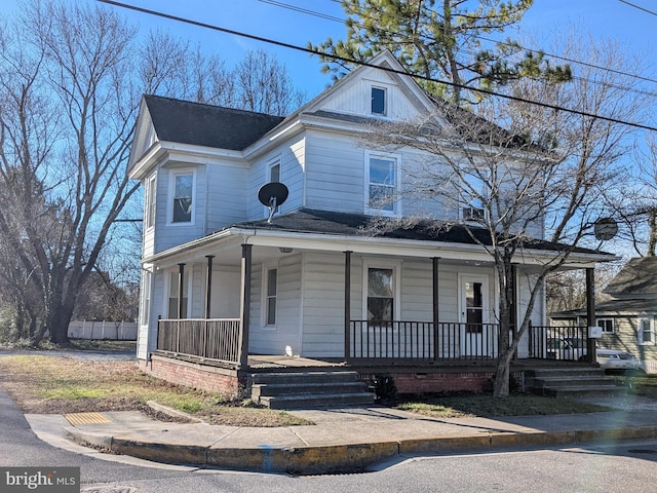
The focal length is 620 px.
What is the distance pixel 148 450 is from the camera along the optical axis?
24.7 ft

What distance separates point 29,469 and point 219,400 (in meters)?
4.91

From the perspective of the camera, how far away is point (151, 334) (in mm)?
18844

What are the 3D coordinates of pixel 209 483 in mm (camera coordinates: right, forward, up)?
(-1227, 6410, -2449)

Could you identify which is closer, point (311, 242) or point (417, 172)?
point (311, 242)

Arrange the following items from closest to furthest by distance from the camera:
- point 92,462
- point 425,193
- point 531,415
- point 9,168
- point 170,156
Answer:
1. point 92,462
2. point 531,415
3. point 425,193
4. point 170,156
5. point 9,168

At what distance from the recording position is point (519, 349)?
17031 mm

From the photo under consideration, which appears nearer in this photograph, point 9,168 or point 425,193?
point 425,193

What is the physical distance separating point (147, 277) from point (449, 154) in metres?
10.4

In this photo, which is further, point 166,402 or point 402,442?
point 166,402

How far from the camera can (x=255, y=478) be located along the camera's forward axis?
6777 mm

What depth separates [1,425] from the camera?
9219mm

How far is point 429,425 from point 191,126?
12.9 meters

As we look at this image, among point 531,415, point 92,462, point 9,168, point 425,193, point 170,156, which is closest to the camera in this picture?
point 92,462

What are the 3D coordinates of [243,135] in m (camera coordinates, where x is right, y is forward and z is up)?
(-2.67, 19.50, 3.51)

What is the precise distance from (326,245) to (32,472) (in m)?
7.48

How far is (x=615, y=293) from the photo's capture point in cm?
2959

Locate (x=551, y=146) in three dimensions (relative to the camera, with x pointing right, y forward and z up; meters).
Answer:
(4.46, 12.38, 2.00)

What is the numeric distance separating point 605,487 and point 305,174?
10.5 metres

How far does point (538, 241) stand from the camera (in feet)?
47.1

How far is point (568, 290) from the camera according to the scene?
4500cm

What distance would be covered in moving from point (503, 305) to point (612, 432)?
10.7ft

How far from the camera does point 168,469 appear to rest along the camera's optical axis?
23.0ft
